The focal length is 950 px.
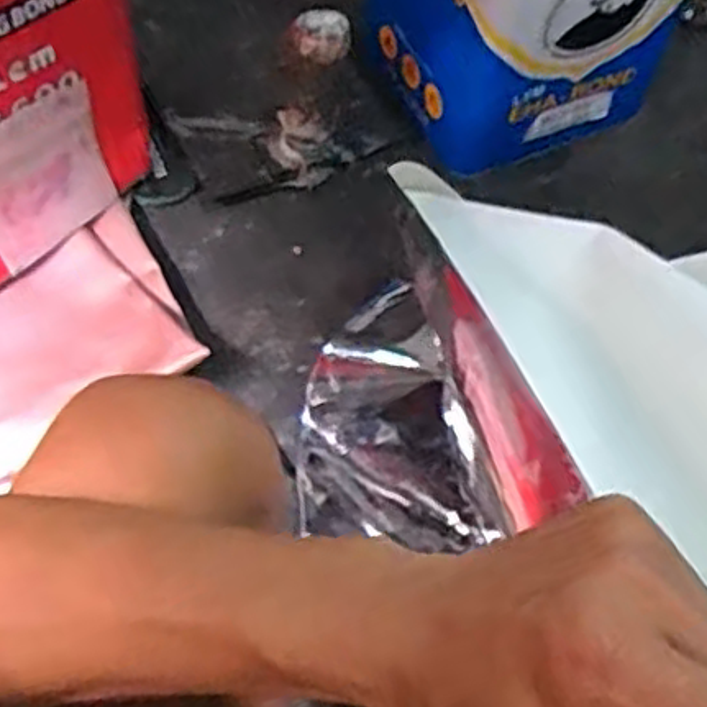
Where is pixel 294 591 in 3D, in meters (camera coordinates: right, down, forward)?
(-0.019, 0.075, 0.306)

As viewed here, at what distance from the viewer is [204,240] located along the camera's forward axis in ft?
3.046

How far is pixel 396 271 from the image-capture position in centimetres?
90.4

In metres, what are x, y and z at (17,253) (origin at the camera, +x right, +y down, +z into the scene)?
(-0.305, -0.091, 0.832)

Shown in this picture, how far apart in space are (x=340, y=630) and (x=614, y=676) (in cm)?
8.8

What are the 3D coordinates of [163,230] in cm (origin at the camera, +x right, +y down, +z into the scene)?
(-18.9, -12.2, 92.5)

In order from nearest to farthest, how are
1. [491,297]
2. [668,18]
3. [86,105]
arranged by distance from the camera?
[491,297], [86,105], [668,18]

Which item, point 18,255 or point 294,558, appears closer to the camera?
point 294,558

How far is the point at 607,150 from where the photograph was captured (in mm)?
1012

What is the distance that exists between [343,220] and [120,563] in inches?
25.91

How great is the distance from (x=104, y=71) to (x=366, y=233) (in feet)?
0.961

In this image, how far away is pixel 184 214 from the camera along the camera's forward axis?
93.2 cm

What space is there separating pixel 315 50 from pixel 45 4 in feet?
0.781

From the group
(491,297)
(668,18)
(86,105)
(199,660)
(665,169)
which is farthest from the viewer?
(665,169)

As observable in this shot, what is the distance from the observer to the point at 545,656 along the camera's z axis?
240 millimetres

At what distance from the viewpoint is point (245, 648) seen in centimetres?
29.6

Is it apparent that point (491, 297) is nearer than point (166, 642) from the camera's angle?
No

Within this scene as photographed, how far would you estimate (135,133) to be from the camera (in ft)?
2.933

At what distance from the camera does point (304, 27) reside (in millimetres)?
822

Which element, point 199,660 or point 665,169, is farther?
point 665,169

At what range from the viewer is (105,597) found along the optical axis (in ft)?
1.022

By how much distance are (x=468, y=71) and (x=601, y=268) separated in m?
0.340

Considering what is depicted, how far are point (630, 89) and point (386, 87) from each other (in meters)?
0.244
